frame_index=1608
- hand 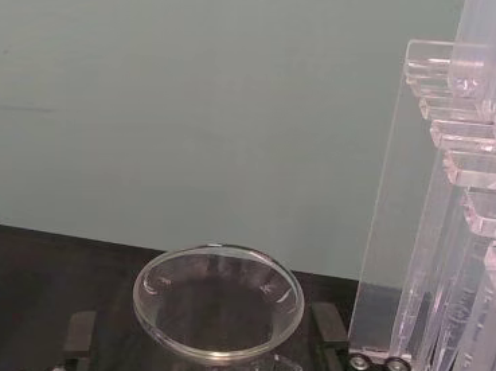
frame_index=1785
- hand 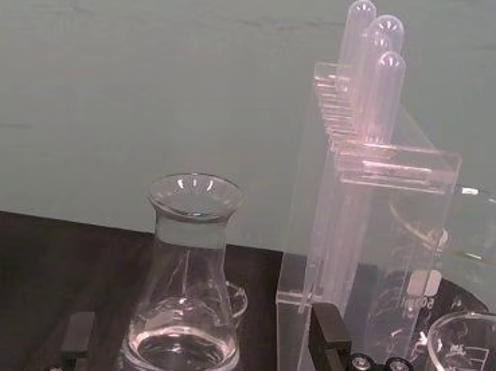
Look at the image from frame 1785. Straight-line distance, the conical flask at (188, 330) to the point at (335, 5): 50.0 cm.
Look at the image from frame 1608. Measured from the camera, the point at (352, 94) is 59.0 cm away.
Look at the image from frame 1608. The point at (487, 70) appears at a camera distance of 18.0 cm.
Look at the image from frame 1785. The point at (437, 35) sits 65.6 cm from the camera.
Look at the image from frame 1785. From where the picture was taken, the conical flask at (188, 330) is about 25.1 cm away.
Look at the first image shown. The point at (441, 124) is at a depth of 17.4 cm.
